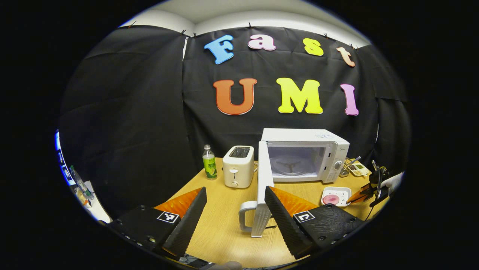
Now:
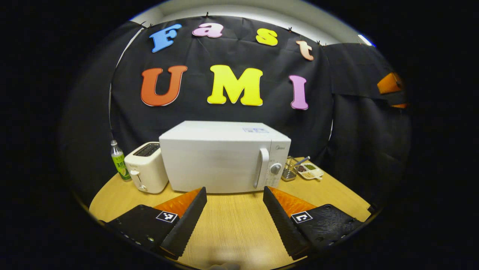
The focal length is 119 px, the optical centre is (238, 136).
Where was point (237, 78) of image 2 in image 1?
[300, 89]
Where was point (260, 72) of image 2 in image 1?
[317, 83]
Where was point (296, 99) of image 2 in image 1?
[348, 106]
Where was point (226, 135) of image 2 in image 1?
[308, 141]
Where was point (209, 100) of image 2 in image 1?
[279, 110]
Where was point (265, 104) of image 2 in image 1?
[325, 112]
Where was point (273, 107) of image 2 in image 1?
[331, 114]
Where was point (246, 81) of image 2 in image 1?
[307, 92]
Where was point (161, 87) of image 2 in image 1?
[236, 98]
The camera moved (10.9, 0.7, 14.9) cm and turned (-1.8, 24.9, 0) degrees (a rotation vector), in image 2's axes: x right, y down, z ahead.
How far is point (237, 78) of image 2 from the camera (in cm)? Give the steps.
In image 1: (300, 89)
Lens distortion: too large to triangulate
Depth by eye ≈ 65.0 cm
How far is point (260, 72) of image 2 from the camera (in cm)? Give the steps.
In image 1: (317, 83)
Lens distortion: too large to triangulate
Depth by eye ≈ 66.9 cm
